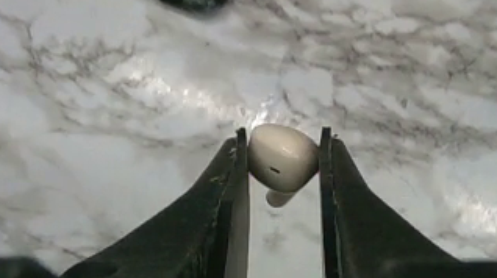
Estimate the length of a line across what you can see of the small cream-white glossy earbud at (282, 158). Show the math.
Physical size ~ 1.6 cm
Endpoints: (282, 127), (282, 196)
Size in the image = 196 - 127 = 69 px
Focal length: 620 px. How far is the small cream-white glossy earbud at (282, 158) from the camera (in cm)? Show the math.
Distance = focal length * physical size / size in the image = 620 * 1.6 / 69 = 14.4 cm
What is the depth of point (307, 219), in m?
0.46
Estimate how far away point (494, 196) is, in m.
0.45
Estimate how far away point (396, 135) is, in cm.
46.7
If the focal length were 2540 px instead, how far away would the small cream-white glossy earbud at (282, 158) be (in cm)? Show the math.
Distance = focal length * physical size / size in the image = 2540 * 1.6 / 69 = 58.9 cm
